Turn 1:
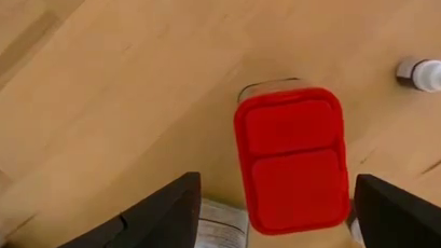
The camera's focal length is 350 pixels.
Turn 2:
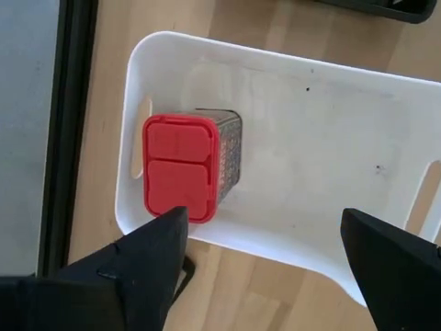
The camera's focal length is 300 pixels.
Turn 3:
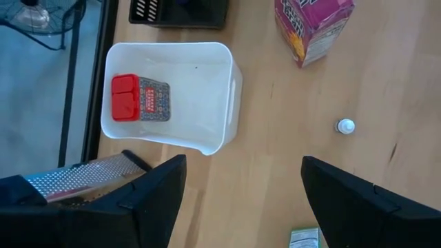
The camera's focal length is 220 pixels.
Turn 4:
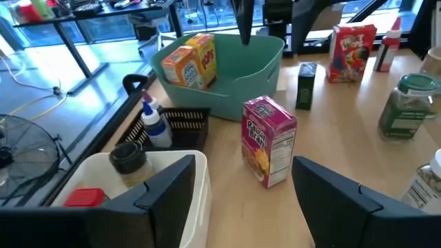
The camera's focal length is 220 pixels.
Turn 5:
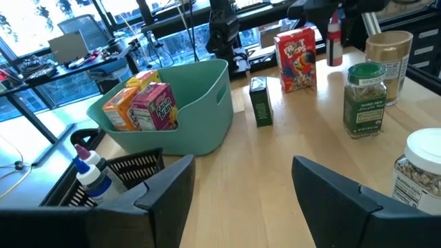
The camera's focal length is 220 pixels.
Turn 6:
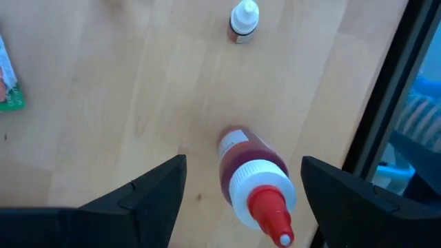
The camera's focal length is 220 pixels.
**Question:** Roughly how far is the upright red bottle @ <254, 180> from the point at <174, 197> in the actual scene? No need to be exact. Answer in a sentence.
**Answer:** A string stretched from the upright red bottle @ <254, 180> to the point at <174, 197> would measure 0.03 m.

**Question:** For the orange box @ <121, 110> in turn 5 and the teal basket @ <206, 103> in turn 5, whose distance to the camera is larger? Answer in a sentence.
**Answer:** Between the orange box @ <121, 110> in turn 5 and the teal basket @ <206, 103> in turn 5, the more distant from the lens is the orange box.

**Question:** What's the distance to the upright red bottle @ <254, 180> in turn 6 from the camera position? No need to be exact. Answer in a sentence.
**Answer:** Relative to the camera, the upright red bottle @ <254, 180> in turn 6 sits at a depth of 0.09 m.

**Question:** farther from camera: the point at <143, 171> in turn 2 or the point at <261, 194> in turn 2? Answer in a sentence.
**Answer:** Given the point at <143, 171> in turn 2 and the point at <261, 194> in turn 2, the farther one from the lens is the point at <261, 194> in turn 2.

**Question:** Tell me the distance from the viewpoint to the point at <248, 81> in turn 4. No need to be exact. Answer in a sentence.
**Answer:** The point at <248, 81> in turn 4 has a depth from the camera of 0.38 m.

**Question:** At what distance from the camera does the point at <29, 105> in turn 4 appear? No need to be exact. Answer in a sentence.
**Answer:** The point at <29, 105> in turn 4 appears at a camera distance of 2.46 m.

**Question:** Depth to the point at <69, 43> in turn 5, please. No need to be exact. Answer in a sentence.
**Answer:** From where the picture was taken, the point at <69, 43> in turn 5 is about 2.01 m away.

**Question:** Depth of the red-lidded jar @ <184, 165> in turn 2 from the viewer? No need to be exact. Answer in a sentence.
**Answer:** The distance from the camera to the red-lidded jar @ <184, 165> in turn 2 is 0.18 m.

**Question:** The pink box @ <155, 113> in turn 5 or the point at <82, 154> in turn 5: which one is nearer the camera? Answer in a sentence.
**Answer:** Measured from the camera, the closer of the pink box @ <155, 113> in turn 5 and the point at <82, 154> in turn 5 is the point at <82, 154> in turn 5.

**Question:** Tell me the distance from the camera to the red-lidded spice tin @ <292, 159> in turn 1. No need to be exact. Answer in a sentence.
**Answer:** Along the camera's viewing axis, the red-lidded spice tin @ <292, 159> in turn 1 is 0.15 m out.

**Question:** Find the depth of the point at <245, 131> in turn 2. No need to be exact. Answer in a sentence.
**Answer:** Measured from the camera, the point at <245, 131> in turn 2 is 0.25 m away.

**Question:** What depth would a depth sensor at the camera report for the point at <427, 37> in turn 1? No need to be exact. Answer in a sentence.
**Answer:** The point at <427, 37> in turn 1 has a depth from the camera of 0.22 m.

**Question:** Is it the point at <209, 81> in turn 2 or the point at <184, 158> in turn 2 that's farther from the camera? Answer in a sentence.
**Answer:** In terms of distance to the camera, between the point at <209, 81> in turn 2 and the point at <184, 158> in turn 2 the larger belongs to the point at <209, 81> in turn 2.

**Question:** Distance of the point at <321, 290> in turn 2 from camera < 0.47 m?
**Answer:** Yes.

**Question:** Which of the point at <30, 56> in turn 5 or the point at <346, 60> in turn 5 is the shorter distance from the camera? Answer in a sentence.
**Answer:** The point at <30, 56> in turn 5 and the point at <346, 60> in turn 5 differ in depth, and the closer of them is the point at <346, 60> in turn 5.

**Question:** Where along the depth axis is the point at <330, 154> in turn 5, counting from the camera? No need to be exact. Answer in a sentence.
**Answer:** In camera coordinates, the point at <330, 154> in turn 5 has a depth of 0.34 m.

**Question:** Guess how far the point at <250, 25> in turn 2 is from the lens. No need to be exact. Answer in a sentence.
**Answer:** In camera coordinates, the point at <250, 25> in turn 2 has a depth of 0.23 m.

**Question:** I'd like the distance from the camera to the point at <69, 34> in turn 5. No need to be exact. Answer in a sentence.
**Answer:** Looking through the camera, the point at <69, 34> in turn 5 is about 2.01 m away.

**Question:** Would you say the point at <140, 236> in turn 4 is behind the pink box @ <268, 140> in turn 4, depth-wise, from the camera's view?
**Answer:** No.

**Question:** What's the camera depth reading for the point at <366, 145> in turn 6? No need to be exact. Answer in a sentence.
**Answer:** Relative to the camera, the point at <366, 145> in turn 6 sits at a depth of 0.19 m.

